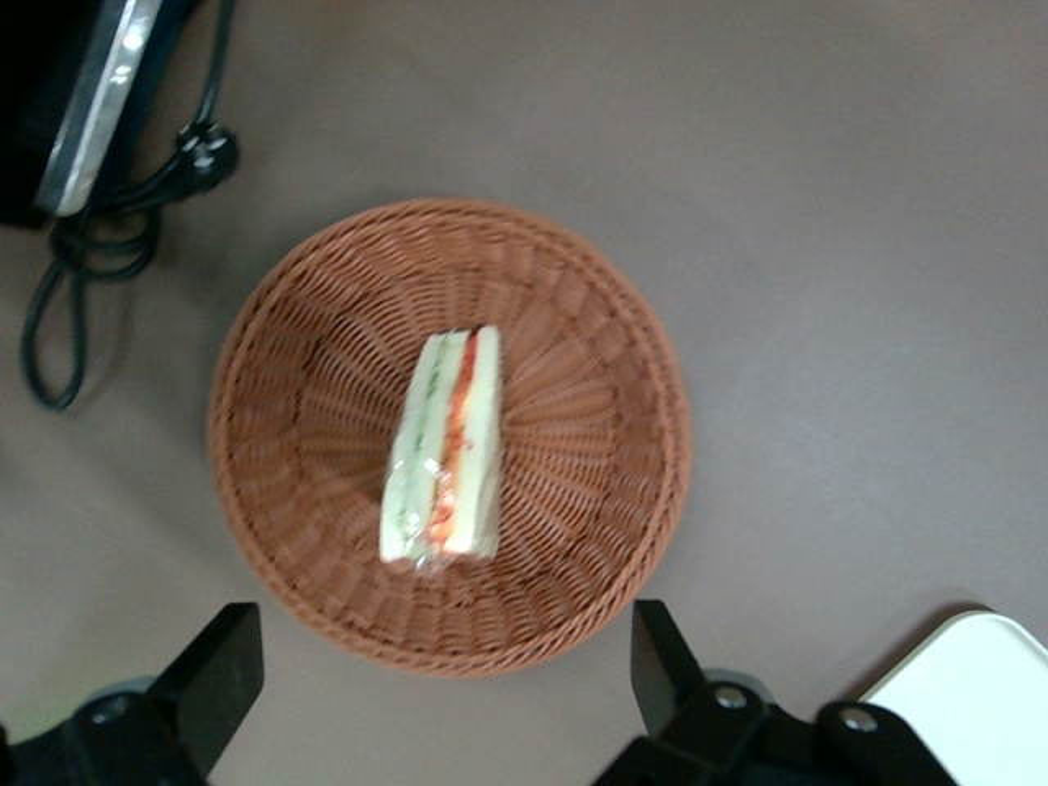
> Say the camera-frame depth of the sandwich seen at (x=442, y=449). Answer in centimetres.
About 33.9 cm.
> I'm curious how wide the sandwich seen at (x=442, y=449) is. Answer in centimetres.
About 5.9 cm.
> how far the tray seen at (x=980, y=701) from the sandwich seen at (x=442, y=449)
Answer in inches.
About 16.2 in.
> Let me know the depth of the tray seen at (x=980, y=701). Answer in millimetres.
About 435 mm.
